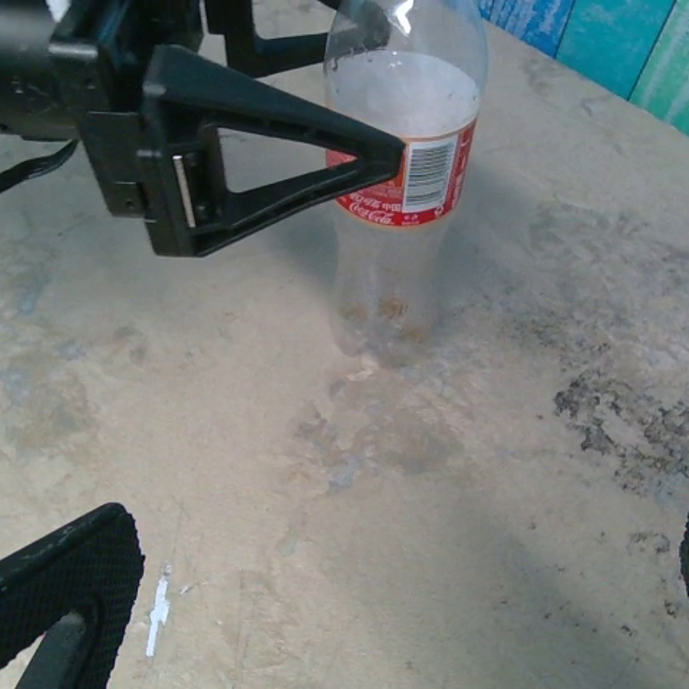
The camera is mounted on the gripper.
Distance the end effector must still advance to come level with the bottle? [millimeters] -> 147
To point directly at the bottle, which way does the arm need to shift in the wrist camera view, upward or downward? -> up
